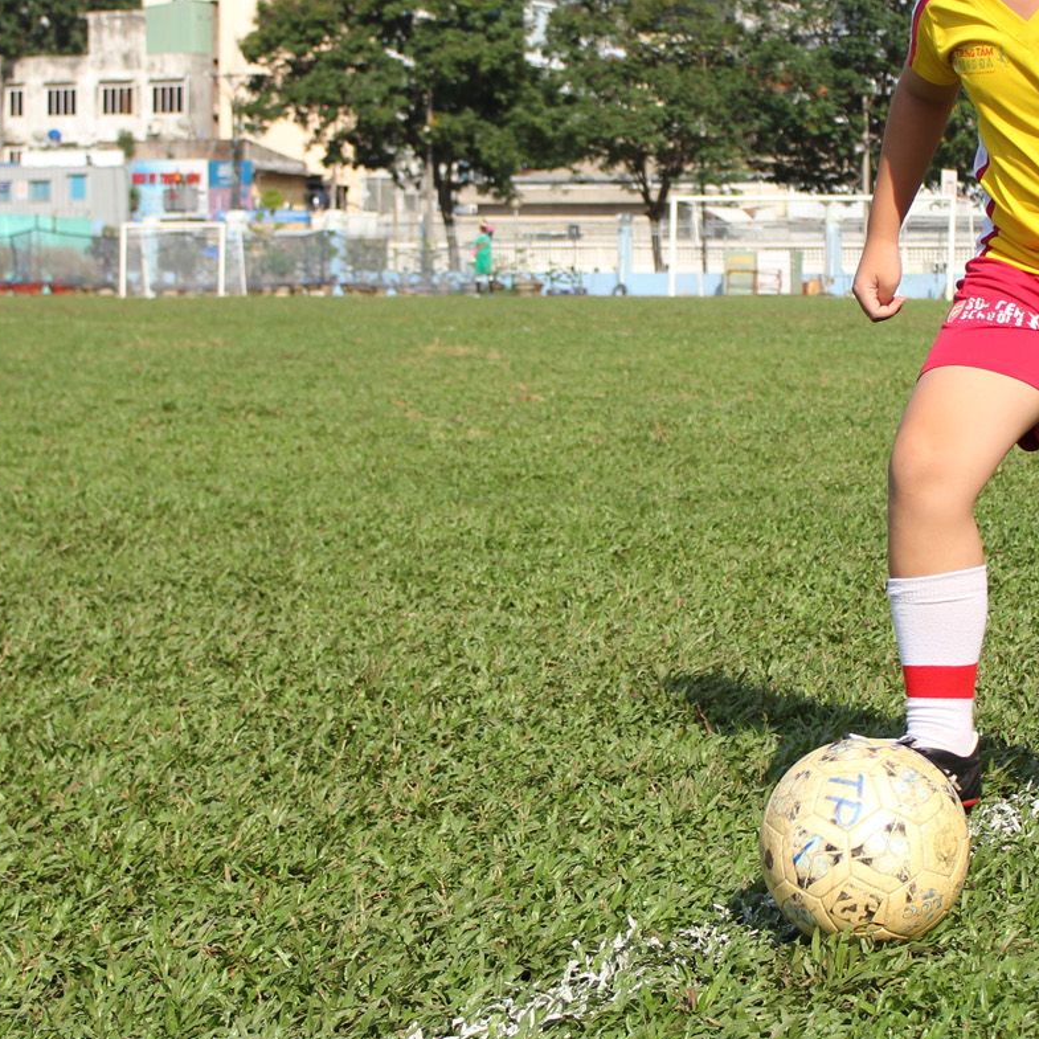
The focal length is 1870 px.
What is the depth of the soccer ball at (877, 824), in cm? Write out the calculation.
Opposite edges: (759, 836), (968, 836)
Physical size ≈ 29.2 cm
Size in pixels = 968 - 759 = 209 px
Distance from the camera = focal length × physical size / size in pixels = 1870 × 29.2 / 209 = 261.3 cm
